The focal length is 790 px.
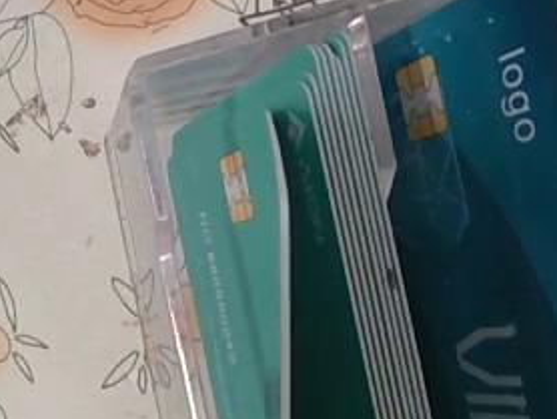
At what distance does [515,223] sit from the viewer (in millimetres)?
101

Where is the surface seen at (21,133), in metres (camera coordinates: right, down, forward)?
(-0.053, -0.016, 0.163)

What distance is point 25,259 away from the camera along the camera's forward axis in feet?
0.532

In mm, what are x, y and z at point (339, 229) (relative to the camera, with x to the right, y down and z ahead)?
(8, 3, 107)

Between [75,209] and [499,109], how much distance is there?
93 millimetres

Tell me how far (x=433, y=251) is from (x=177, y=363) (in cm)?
6.7

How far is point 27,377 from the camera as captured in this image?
16.1cm

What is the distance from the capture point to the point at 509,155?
10.0 cm

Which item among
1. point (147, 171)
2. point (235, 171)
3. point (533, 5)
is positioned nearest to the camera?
point (533, 5)

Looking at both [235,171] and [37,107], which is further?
[37,107]

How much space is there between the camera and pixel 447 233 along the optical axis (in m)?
0.110

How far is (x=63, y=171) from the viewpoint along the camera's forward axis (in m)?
0.162

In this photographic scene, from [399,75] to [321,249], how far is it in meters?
0.028

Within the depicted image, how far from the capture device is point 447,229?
11.0 centimetres

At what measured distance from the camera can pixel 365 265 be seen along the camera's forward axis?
106mm

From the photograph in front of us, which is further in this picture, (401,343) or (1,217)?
(1,217)

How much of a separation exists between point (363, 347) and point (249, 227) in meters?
0.027

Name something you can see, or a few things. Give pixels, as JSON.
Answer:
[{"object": "teal credit card", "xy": [285, 297]}]
